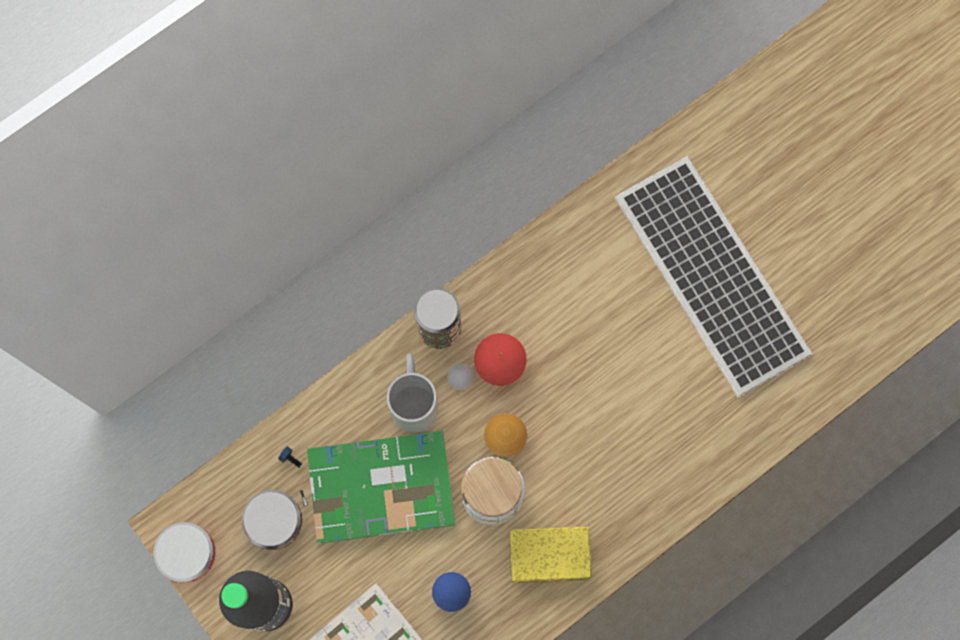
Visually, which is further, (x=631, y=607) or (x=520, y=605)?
(x=631, y=607)

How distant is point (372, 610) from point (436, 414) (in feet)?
0.98

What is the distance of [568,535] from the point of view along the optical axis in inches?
86.88

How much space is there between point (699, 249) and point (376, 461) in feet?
1.91

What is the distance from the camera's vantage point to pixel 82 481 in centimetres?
296.4

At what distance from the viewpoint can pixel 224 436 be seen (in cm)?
298.3

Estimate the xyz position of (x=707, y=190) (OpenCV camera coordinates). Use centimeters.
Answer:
(34.8, -19.8, 234.0)

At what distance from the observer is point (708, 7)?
3.18m

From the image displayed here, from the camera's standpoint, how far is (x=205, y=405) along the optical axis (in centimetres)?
299.7

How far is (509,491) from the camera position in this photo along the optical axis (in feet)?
7.05

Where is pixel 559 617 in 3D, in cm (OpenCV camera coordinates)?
(11.5, 43.0, 221.3)

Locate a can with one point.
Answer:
(184, 552)

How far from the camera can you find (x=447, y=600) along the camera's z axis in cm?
216.6

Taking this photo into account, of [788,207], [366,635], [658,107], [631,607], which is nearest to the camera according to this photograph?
[366,635]

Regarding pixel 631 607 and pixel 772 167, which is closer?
pixel 772 167

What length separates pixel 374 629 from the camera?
2200 mm

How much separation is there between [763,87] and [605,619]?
3.550ft

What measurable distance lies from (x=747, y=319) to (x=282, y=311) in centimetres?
108.8
